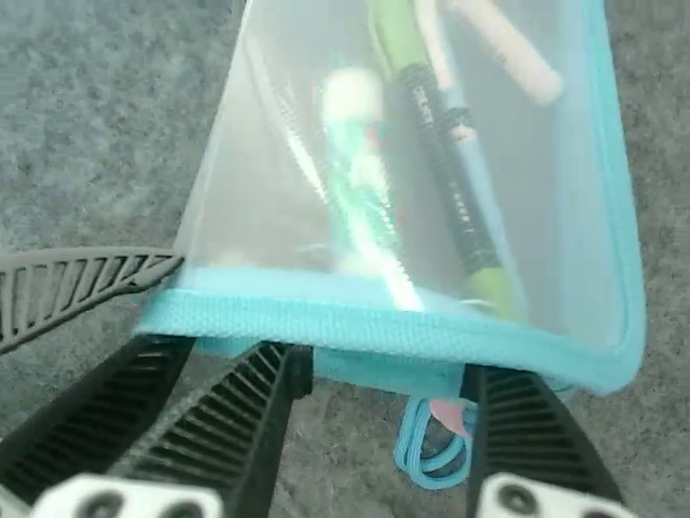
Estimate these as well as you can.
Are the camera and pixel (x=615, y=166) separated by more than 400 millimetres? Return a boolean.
False
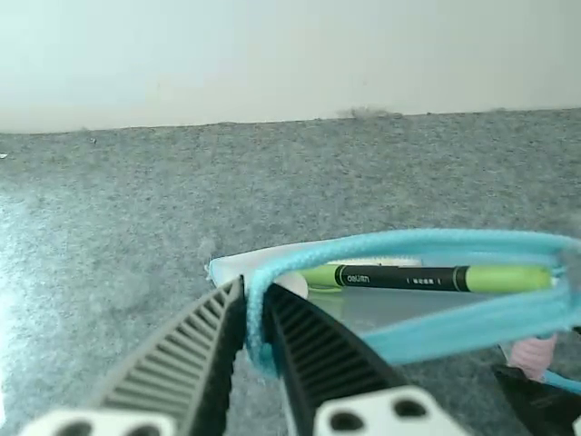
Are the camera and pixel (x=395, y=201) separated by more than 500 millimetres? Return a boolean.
False
